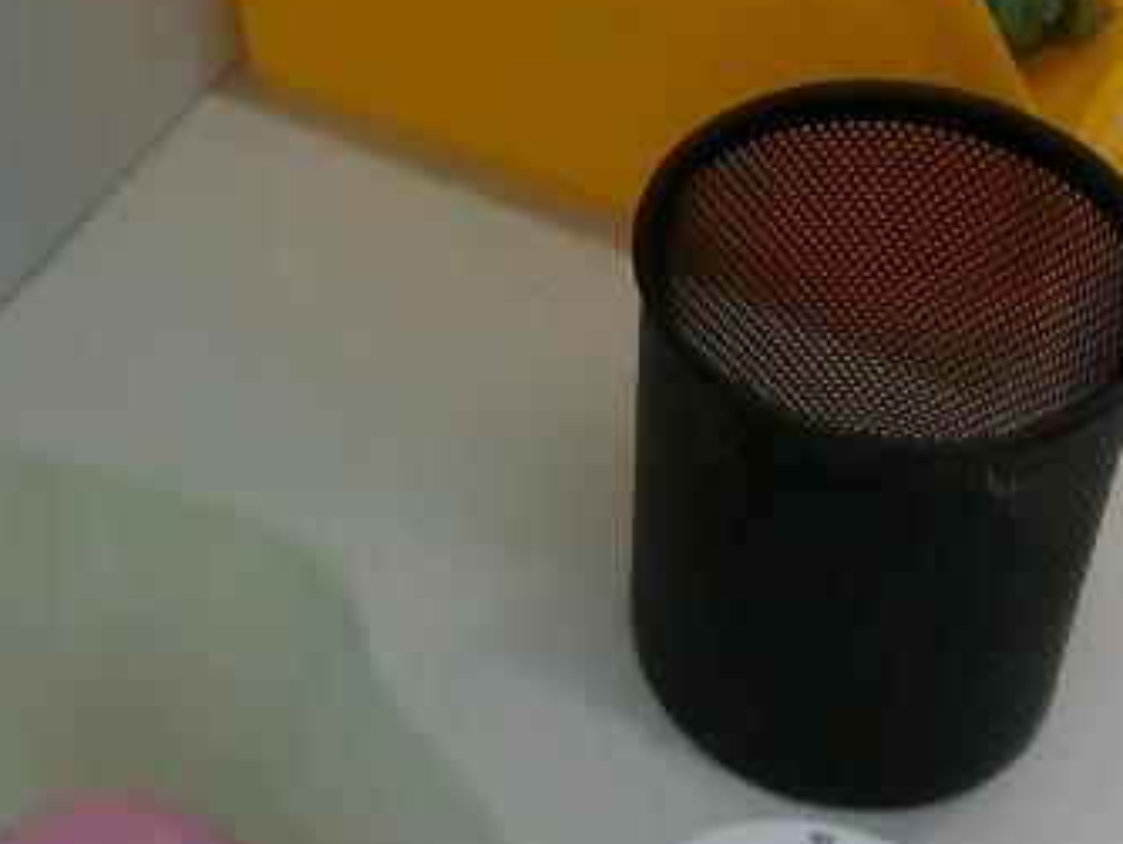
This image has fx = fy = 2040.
How wide is the pen holder, so I know how far to open the claw (millimeters)? Roughly is fine. Digits only.

74

What would a ruler say the pen holder is, lengthwise (millimeters)? Roughly is fine. Digits only.

128

Distance of the pen holder from the lens (millimeters)? Roughly is fine. Digits only.

383

